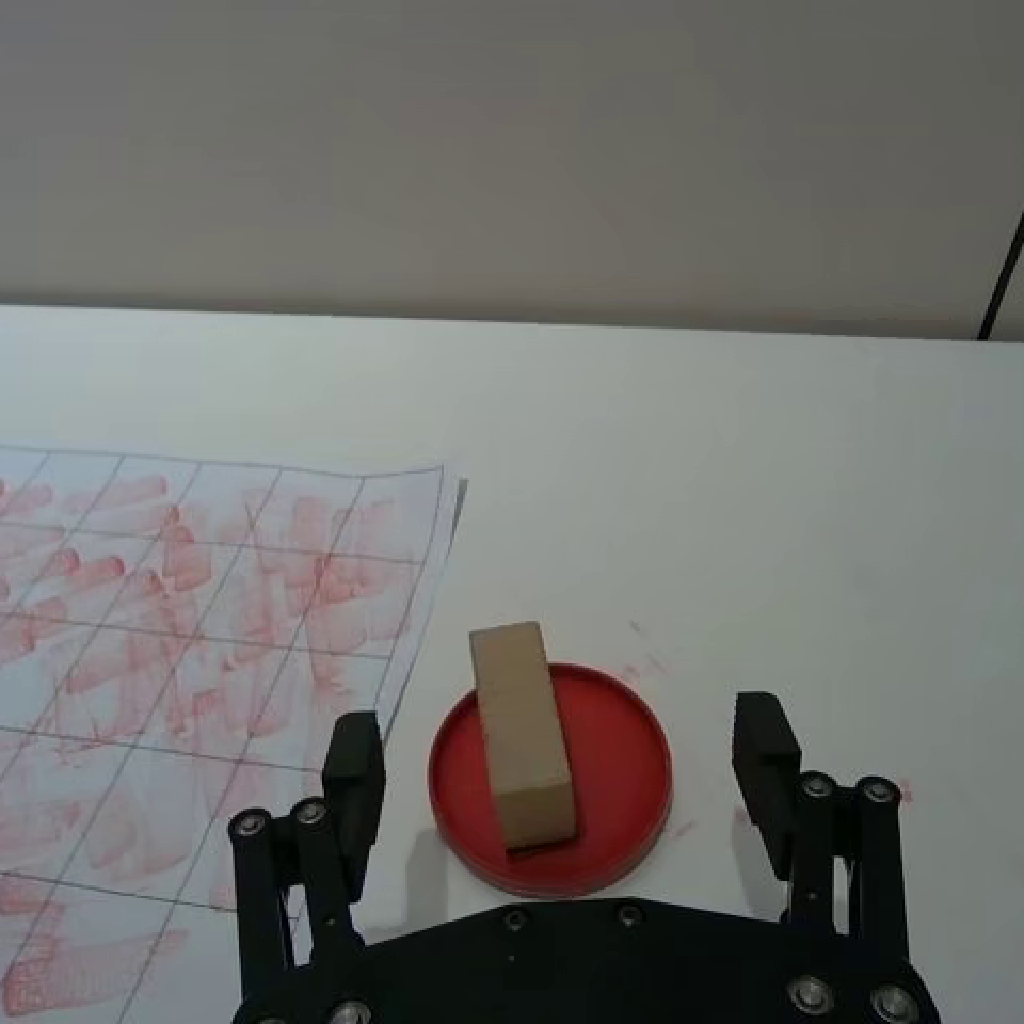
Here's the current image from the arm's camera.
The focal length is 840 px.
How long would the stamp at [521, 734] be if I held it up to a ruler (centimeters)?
It's about 5.6 cm long.

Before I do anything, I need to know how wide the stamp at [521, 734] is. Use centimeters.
Maybe 1.8 cm.

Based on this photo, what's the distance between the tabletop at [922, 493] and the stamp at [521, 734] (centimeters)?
Straight line: 17.7 cm.

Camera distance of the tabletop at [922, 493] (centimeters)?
Looks like 29.3 cm.

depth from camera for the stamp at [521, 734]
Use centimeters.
About 20.2 cm.

